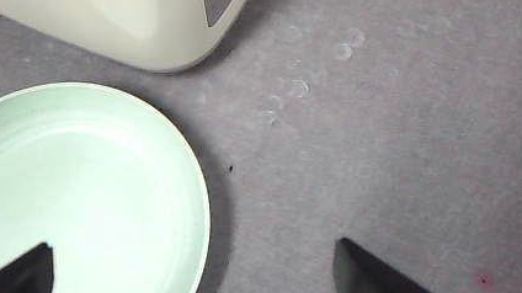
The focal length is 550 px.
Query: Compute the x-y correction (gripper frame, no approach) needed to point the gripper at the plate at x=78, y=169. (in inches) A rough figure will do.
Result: left: 3 inches and down: 4 inches
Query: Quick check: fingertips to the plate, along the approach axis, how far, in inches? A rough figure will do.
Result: roughly 9 inches
